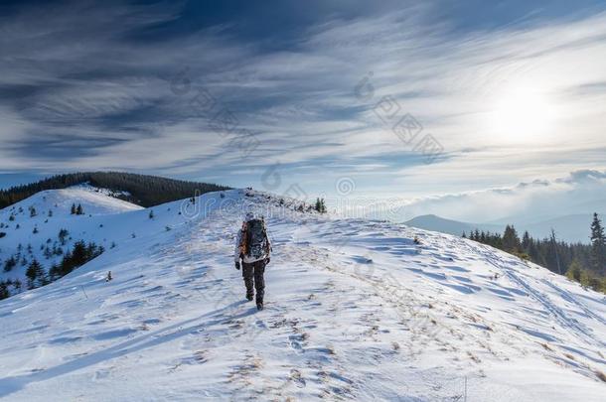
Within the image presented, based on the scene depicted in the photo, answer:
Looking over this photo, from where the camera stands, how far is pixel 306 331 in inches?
278

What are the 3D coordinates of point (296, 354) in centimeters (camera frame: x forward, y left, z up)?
(599, 11, -254)

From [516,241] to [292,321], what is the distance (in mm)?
74553

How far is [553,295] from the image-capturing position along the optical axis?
50.0 ft

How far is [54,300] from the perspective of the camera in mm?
12297

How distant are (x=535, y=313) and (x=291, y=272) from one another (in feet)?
27.3

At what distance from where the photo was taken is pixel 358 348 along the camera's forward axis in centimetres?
622

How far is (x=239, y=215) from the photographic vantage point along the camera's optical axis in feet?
103

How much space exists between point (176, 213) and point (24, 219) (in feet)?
139

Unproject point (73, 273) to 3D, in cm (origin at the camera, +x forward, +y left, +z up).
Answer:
(1966, 1245, -393)

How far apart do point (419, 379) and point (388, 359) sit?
69 cm

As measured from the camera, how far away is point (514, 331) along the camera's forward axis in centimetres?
950

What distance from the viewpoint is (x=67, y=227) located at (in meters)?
53.0

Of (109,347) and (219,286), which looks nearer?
(109,347)

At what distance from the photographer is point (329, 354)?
5965mm

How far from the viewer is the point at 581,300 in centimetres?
1583

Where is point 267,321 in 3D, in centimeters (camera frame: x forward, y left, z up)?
(780, 76, -258)

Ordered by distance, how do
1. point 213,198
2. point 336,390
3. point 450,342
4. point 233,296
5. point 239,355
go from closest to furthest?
point 336,390 < point 239,355 < point 450,342 < point 233,296 < point 213,198

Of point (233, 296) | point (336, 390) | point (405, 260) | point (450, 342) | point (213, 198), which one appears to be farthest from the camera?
point (213, 198)

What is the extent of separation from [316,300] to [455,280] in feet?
26.1

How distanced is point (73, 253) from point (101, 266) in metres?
24.4

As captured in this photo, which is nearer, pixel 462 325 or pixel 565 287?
pixel 462 325

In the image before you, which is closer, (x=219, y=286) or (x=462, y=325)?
(x=462, y=325)
